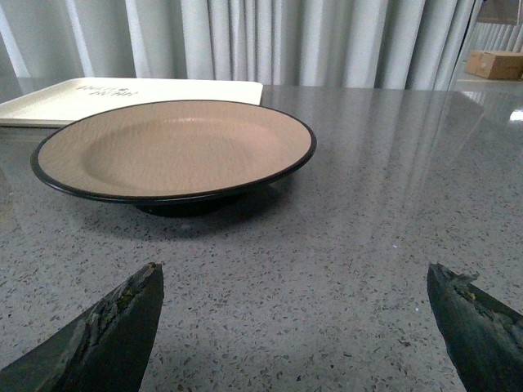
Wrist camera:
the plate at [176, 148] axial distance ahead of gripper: 227 millimeters
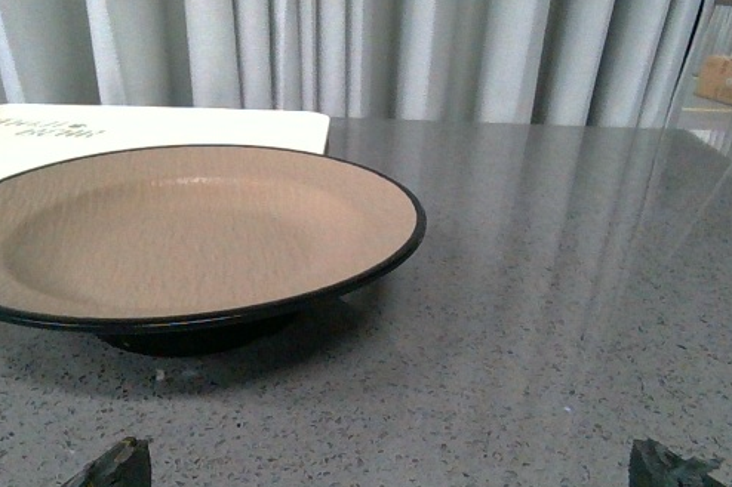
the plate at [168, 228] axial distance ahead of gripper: 229 millimeters
